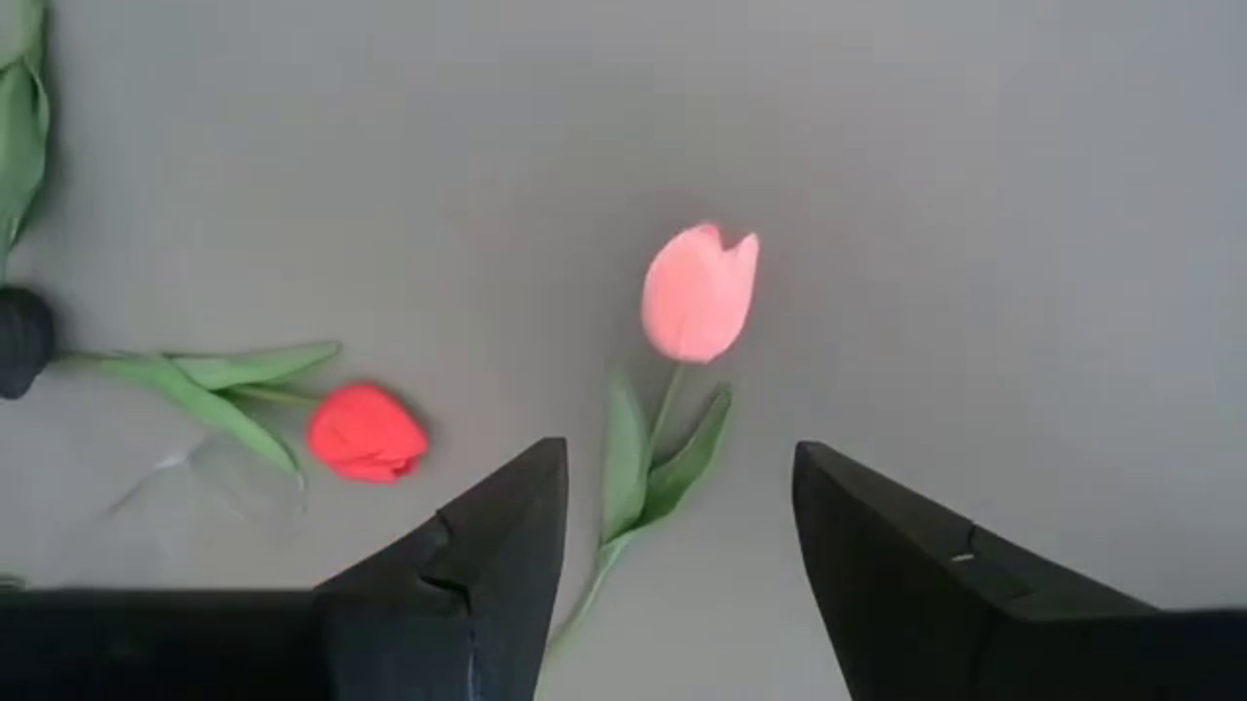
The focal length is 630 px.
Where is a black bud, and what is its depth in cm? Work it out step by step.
Position in the image: (28, 330)
Edge pixels: (27, 291), (27, 392)
Size in the image = 392 - 291 = 101 px
Physical size ≈ 4.2 cm
Distance = focal length · physical size / size in the image = 630 · 4.2 / 101 = 26.2 cm
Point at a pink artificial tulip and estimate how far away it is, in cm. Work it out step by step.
Position in the image: (698, 281)
Edge pixels: (687, 360), (708, 225)
Size in the image = √((708 - 687)² + (360 - 225)²) = 137 px
Physical size ≈ 4.5 cm
Distance = focal length · physical size / size in the image = 630 · 4.5 / 137 = 20.7 cm
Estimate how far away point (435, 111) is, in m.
0.21
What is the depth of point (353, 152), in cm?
22.1
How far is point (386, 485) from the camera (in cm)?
28.1
